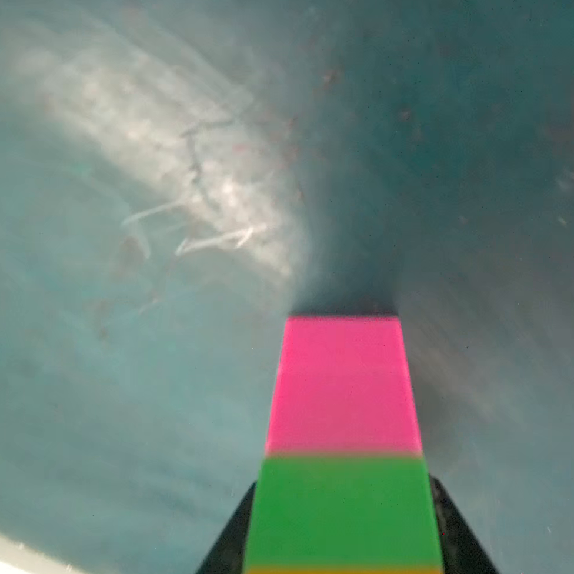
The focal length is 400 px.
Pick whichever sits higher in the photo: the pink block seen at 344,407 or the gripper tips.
the pink block seen at 344,407

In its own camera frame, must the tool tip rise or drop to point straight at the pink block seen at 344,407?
up

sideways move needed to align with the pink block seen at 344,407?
0.1 in to the right

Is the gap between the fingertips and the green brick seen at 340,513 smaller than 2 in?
yes

